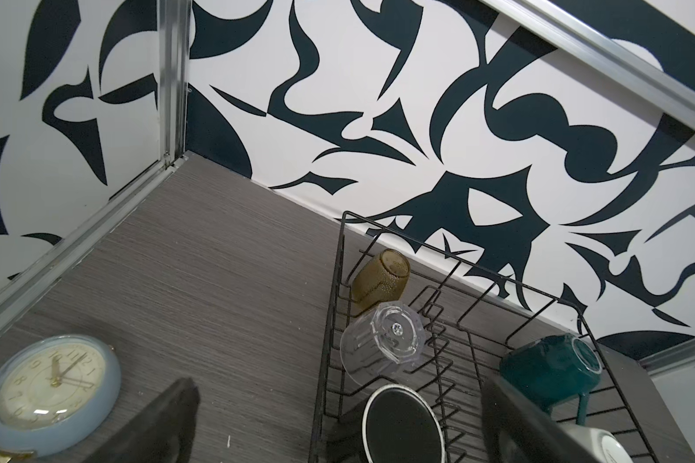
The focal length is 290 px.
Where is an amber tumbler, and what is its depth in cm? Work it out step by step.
Position in the image: (379, 284)
Edge pixels: (351, 289), (410, 268)
Apparent span = sqrt((410 - 351)^2 + (289 - 268)^2) = 63 px
Actual span: about 9.4 cm
Depth = focal length * actual span / apparent span = 290 * 9.4 / 63 = 43.3 cm
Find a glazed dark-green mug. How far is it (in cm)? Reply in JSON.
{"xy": [554, 368], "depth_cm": 41.1}
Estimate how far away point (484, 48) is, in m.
0.415
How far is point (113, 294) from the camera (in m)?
0.352
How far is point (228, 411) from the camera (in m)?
0.323
